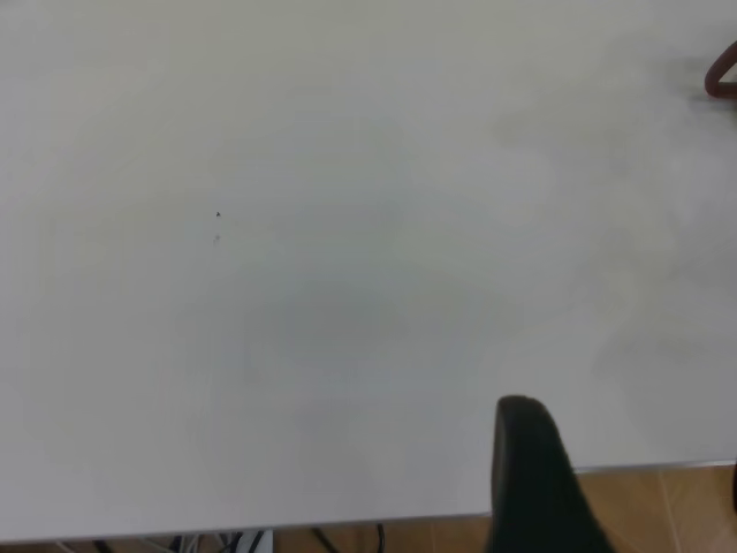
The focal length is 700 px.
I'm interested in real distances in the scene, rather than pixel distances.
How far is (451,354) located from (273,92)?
0.900ft

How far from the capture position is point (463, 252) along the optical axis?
53.2 centimetres

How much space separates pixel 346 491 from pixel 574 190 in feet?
0.937

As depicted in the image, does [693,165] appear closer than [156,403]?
No

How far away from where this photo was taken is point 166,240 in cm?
54.3

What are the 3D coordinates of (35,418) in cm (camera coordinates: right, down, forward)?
(-23.4, 9.2, 48.9)

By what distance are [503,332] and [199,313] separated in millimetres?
221

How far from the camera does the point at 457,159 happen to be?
0.567 metres

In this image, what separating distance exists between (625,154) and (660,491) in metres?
1.313

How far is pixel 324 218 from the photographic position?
54.8 centimetres

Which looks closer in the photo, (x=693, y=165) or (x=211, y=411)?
(x=211, y=411)

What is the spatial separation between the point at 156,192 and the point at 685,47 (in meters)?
0.459

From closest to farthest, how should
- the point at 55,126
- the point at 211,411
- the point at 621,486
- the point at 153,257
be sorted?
the point at 211,411 → the point at 153,257 → the point at 55,126 → the point at 621,486

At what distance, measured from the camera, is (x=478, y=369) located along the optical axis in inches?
19.43

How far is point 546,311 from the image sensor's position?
510mm

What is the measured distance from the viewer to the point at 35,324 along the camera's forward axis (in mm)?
518

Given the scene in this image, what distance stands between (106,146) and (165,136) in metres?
0.048

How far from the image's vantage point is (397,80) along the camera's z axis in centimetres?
60.3

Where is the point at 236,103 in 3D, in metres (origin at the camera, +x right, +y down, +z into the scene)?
(-0.118, -0.153, 0.596)

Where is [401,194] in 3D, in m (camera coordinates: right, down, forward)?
(0.019, -0.072, 0.555)

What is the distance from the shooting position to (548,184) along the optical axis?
0.555 metres

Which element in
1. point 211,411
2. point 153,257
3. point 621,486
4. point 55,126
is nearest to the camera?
point 211,411

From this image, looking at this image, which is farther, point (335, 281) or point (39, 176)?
point (39, 176)
